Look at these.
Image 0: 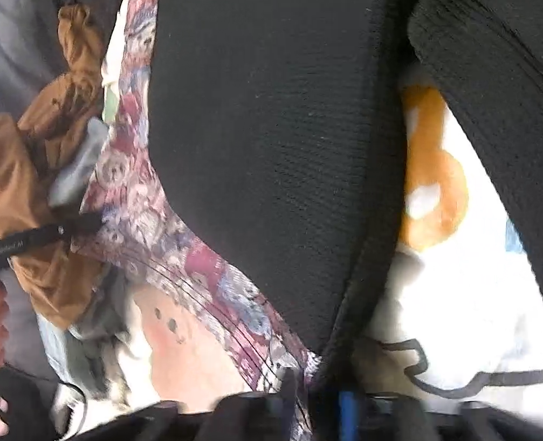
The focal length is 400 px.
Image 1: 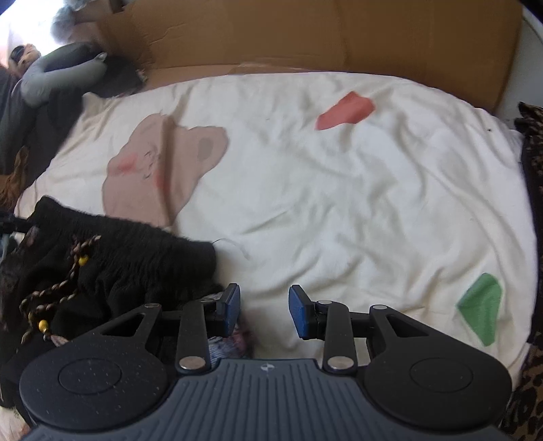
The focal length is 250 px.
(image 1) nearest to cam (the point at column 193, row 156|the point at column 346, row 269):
The point at column 346, row 269.
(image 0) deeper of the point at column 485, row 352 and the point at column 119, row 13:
The point at column 119, row 13.
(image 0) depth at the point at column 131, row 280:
398 mm.
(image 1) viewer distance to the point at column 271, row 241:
196 mm.
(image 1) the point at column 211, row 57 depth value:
415 mm.
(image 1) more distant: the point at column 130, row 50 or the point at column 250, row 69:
The point at column 130, row 50.
